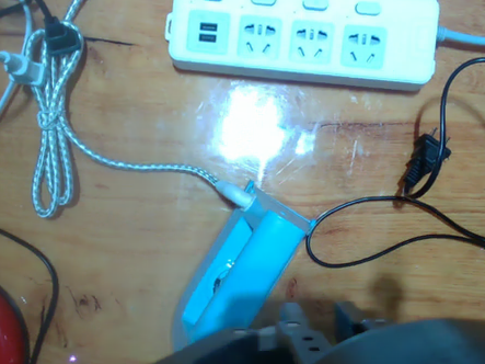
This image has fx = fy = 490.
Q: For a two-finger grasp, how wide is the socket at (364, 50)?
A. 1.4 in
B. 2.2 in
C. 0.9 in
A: A.
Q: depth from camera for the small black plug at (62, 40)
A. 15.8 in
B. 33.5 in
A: A.
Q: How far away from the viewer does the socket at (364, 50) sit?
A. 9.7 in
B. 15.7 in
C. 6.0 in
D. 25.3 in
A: B.
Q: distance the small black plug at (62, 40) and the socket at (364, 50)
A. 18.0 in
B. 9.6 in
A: B.
